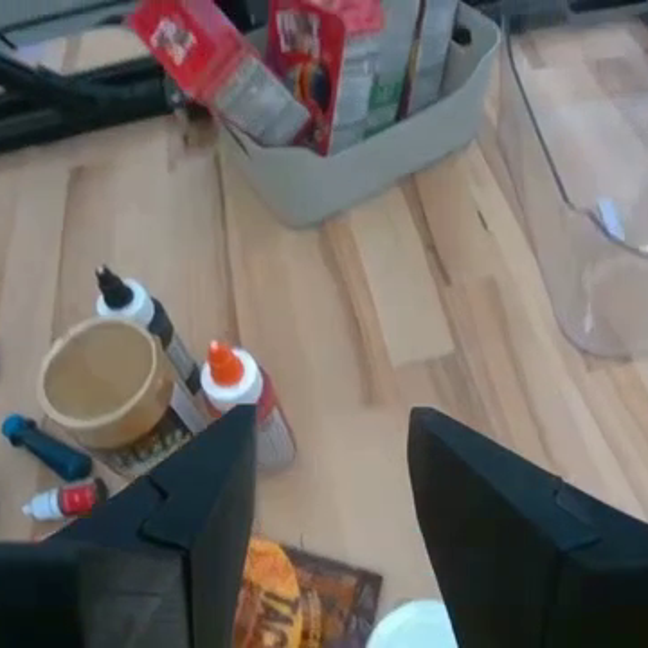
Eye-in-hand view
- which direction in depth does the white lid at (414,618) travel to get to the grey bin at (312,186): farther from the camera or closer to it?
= farther
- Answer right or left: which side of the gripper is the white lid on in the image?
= right
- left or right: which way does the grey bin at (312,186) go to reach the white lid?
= right
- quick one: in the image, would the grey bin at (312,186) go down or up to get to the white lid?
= down
